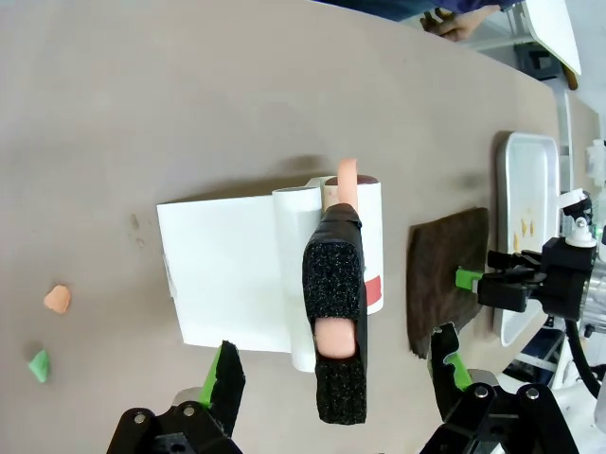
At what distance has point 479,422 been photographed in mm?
75

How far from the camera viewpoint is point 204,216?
0.21 meters

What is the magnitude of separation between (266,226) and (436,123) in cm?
27.1

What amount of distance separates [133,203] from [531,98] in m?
0.70

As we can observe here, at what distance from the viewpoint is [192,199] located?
0.751 feet

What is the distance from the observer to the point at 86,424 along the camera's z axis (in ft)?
0.65

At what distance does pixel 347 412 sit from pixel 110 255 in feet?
0.57

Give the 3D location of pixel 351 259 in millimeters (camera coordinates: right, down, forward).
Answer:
(17, 9, 116)

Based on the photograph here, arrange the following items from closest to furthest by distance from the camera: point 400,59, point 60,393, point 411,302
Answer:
point 60,393 < point 400,59 < point 411,302

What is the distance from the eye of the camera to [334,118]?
285mm

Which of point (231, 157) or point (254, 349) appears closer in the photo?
point (254, 349)

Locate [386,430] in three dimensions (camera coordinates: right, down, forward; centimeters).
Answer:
(11.2, 26.2, 39.3)

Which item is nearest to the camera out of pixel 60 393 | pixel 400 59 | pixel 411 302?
pixel 60 393

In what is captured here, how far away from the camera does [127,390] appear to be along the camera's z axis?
21.5cm

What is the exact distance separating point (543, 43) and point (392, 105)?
2.293ft

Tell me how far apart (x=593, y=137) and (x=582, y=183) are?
0.64m

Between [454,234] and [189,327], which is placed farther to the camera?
[454,234]

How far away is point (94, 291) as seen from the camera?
0.20 meters

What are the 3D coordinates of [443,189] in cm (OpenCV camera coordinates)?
(16.7, -5.1, 38.2)

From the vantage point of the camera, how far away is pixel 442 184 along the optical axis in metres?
0.38

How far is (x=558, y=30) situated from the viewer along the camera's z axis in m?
0.72

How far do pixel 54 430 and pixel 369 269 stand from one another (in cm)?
28.0
